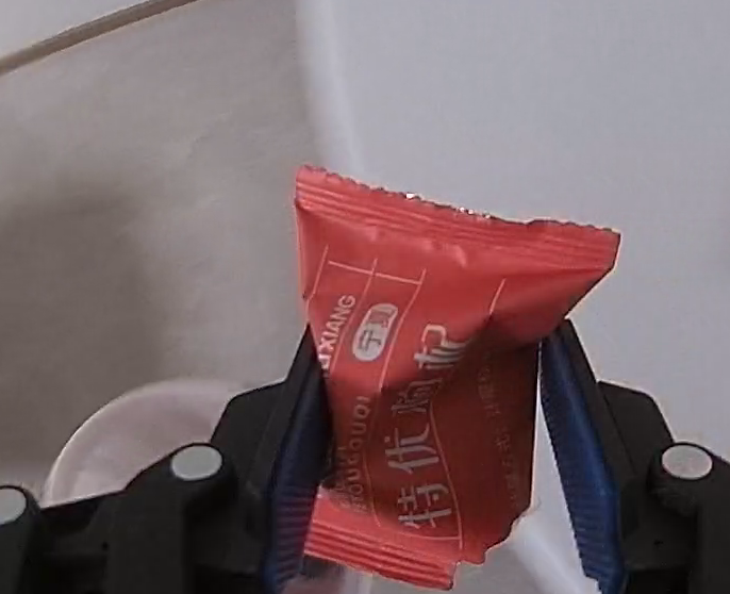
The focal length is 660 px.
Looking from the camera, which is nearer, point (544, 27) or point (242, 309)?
point (544, 27)

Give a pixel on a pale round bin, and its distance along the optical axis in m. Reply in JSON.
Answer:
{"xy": [131, 442], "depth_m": 0.520}

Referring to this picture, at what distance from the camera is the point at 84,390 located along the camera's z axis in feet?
3.376

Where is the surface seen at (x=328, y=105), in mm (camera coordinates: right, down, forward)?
(-18, -86, 289)

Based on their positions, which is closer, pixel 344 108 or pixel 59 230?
pixel 344 108

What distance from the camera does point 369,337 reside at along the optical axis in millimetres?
101

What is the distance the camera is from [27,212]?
1.135 meters

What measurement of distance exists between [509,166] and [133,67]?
3.813ft

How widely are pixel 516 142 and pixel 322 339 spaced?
0.201m

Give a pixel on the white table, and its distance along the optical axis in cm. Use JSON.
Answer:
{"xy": [557, 5], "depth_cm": 29.8}

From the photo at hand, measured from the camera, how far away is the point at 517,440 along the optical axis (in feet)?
0.341

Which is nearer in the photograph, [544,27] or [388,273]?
[388,273]

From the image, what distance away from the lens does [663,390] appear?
24.0 cm

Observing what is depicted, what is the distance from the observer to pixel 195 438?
0.575 metres

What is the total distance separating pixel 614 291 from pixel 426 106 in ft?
0.382

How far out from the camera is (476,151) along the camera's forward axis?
0.276 m

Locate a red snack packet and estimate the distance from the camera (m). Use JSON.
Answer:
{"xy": [434, 378], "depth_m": 0.098}

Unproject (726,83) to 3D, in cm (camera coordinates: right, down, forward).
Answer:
(18.1, -10.2, 27.9)

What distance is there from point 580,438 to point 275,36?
1270mm

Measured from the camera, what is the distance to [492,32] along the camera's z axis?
0.295 meters
